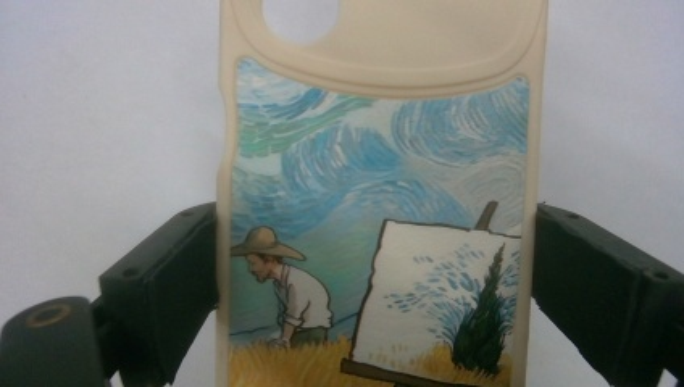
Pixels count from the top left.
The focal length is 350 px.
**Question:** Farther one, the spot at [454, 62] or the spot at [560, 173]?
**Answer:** The spot at [560, 173] is the more distant one.

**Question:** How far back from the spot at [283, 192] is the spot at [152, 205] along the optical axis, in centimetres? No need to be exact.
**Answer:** 8 cm, approximately.

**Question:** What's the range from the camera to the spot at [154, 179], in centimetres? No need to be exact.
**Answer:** Roughly 15 cm from the viewpoint.

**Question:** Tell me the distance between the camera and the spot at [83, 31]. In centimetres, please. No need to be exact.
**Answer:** The depth is 17 cm.

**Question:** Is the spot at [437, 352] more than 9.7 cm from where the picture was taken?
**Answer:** No

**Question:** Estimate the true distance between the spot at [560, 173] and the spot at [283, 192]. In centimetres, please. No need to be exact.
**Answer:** Straight line: 13 cm.

